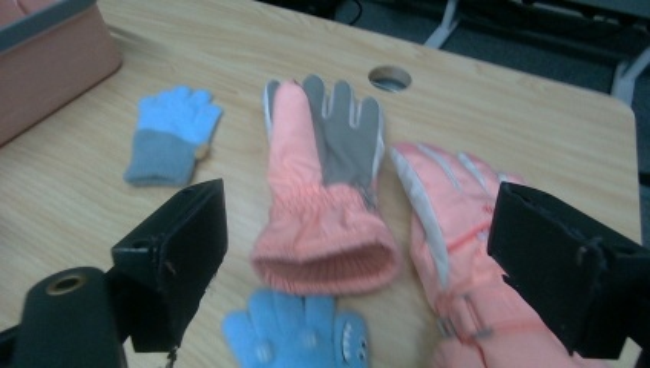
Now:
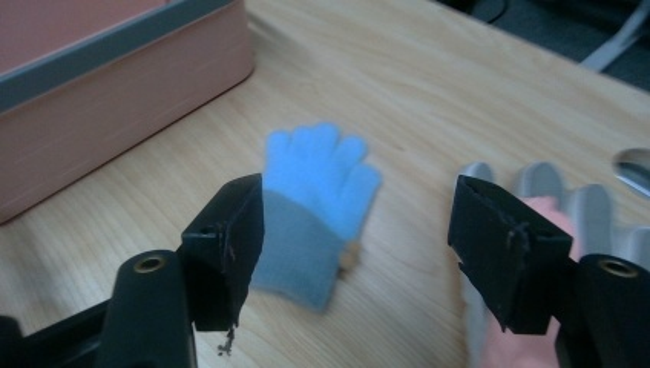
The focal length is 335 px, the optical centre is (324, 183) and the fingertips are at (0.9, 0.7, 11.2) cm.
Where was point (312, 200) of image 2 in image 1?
[174, 128]
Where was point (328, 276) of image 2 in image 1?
[187, 164]
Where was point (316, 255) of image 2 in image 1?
[178, 154]
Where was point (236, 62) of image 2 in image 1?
[104, 56]
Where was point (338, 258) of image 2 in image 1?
[193, 154]
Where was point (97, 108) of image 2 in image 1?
out of view
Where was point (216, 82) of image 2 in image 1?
[91, 73]
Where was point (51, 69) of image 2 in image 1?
out of view
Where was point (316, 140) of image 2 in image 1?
[174, 96]
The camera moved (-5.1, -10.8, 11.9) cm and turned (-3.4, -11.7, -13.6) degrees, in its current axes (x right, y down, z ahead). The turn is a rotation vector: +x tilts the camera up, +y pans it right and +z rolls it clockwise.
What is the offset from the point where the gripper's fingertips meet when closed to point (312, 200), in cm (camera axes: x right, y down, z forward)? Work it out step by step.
Match in image 1: (174, 128)
Lens distortion: small
With the camera's turn undone = (174, 128) rotated by (3.4, 11.7, 13.6) degrees = (266, 87)
Shift in y = 87 − 200 = -113 px
Pixels from centre = 87 − 183 = -96 px
Depth = (focal length × move down − pixels from centre × move ahead) / shift = (335 × (-10.8) − (-96) × 11.9) / (-113) = (-3618 − (-1142.4)) / (-113) = -2475.6 / (-113) = 21.9 cm
Right of the camera = (x − centre x) × depth / focal length = (312 − 324) × 21.9 / 335 = -0.8 cm
Down from the camera = (y − centre y) × depth / focal length = (200 − 183) × 21.9 / 335 = 1.1 cm
Offset = (right, down, depth) − fingertips = (-0.8, 1.1, 21.9) − (0.9, 0.7, 11.2) = (-1.7, 0.4, 10.7) cm
Between the fingers? no
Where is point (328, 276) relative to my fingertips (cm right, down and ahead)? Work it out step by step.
Match in image 1: (187, 164)
Lens distortion: small
With the camera's turn undone = (187, 164) rotated by (3.4, 11.7, 13.6) degrees = (270, 123)
Shift in y = 123 − 276 = -153 px
Pixels from centre = 123 − 183 = -60 px
Depth = (focal length × move down − pixels from centre × move ahead) / shift = (335 × (-10.8) − (-60) × 11.9) / (-153) = (-3618 − (-714)) / (-153) = -2904 / (-153) = 19.0 cm
Right of the camera = (x − centre x) × depth / focal length = (328 − 324) × 19.0 / 335 = 0.2 cm
Down from the camera = (y − centre y) × depth / focal length = (276 − 183) × 19.0 / 335 = 5.3 cm
Offset = (right, down, depth) − fingertips = (0.2, 5.3, 19.0) − (0.9, 0.7, 11.2) = (-0.7, 4.6, 7.8) cm
Between the fingers? no
